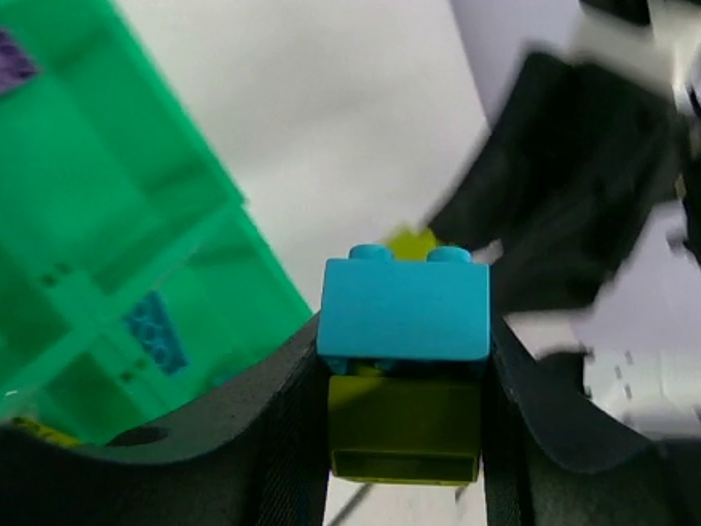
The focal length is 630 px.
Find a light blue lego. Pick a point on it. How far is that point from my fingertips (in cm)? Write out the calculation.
Where the fingertips would meet: pixel (408, 316), depth ≈ 14.9 cm
Light blue lego: pixel (406, 317), depth ≈ 11.7 cm
Forward = object depth - fingertip depth = 11.7 - 14.9 = -3.2 cm
Right of the fingertips ≈ 0.1 cm
Down from the fingertips ≈ -0.4 cm
Total distance = sqrt(forward^2 + right^2 + down^2) = sqrt((-3.2)^2 + 0.1^2 + (-0.4)^2) = 3.2 cm
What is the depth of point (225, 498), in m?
0.07
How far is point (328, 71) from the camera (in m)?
0.61
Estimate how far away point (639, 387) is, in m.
0.61
